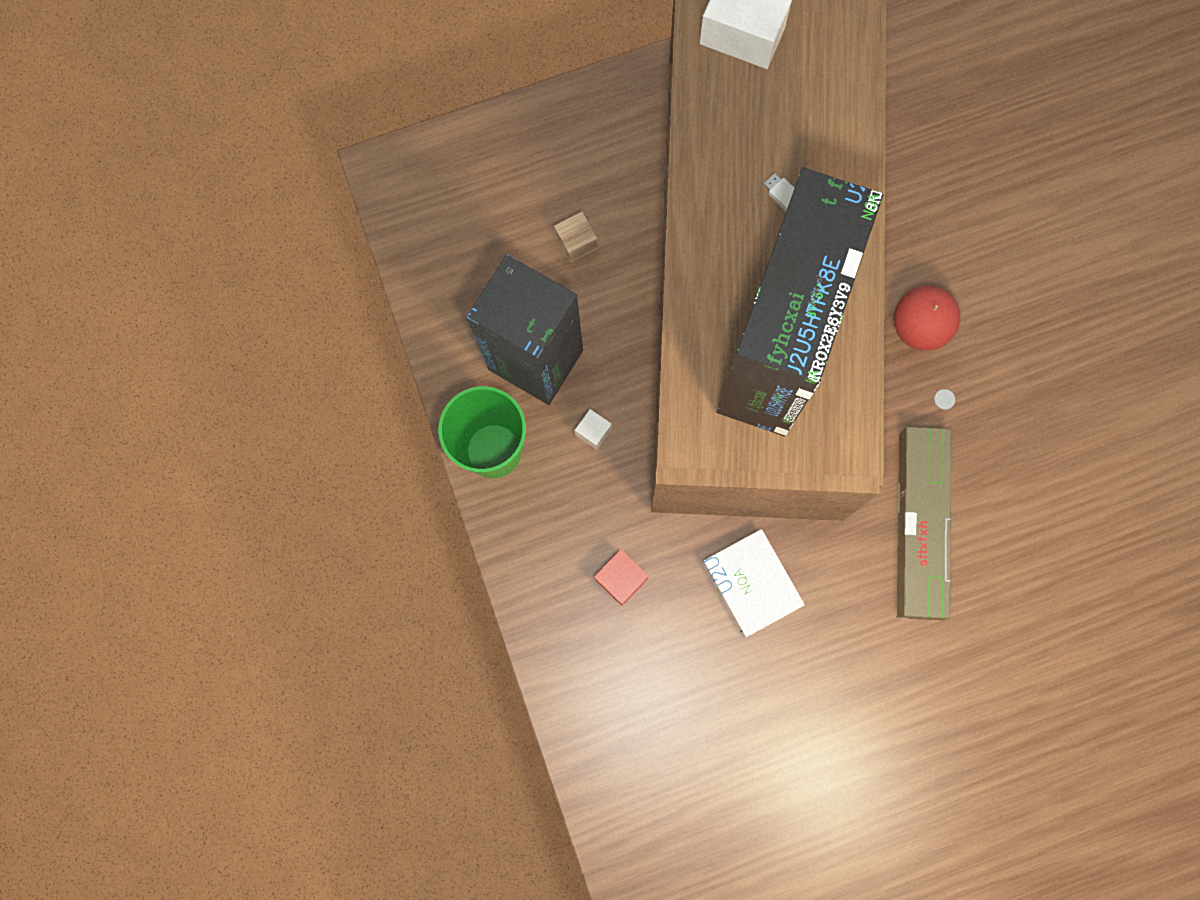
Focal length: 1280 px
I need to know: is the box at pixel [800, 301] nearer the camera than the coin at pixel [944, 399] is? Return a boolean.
True
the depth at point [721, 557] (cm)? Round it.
128 centimetres
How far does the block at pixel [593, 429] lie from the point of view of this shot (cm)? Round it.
130 centimetres
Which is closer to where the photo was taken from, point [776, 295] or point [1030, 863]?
Point [776, 295]
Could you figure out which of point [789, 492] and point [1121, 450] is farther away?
Point [1121, 450]
